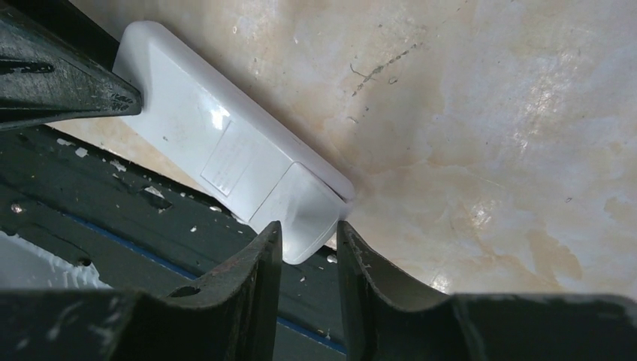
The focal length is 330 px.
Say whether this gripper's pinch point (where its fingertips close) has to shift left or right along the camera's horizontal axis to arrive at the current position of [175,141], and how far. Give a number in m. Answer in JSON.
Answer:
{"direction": "left", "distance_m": 0.069}

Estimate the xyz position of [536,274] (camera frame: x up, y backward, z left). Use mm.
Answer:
(-42, -146, -99)

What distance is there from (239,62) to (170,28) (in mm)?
41

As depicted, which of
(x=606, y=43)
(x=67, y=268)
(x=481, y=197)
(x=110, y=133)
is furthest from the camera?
(x=67, y=268)

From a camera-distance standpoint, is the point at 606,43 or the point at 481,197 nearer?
the point at 606,43

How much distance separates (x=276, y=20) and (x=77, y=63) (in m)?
0.085

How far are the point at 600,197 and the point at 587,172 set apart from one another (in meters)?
0.012

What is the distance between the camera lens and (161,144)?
0.168 m

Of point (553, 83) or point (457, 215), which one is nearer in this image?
point (553, 83)

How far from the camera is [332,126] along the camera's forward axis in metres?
0.153

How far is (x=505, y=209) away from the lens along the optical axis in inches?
5.52

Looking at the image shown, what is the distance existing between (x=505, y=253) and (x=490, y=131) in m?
0.058

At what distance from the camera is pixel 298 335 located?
20.8 centimetres

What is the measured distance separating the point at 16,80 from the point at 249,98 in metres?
0.092

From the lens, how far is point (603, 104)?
0.114 metres

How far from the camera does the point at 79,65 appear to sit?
135mm

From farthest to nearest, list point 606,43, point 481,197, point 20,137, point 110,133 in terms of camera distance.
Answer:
point 20,137, point 110,133, point 481,197, point 606,43

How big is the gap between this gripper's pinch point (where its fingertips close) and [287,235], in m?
0.020

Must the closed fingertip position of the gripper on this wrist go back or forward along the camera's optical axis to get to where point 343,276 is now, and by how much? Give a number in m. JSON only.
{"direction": "back", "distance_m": 0.035}

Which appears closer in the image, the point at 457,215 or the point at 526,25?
the point at 526,25

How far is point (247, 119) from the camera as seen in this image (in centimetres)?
14.6

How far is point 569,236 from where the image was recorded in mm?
135

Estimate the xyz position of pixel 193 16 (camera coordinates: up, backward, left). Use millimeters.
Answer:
(80, -155, 60)

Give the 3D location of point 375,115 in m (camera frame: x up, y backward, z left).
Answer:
(0.030, -0.144, -0.025)

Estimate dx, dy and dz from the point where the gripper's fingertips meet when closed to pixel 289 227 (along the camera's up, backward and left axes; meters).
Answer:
(-0.002, -0.013, 0.010)

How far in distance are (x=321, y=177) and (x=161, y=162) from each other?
111 millimetres

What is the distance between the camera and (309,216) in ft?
0.511
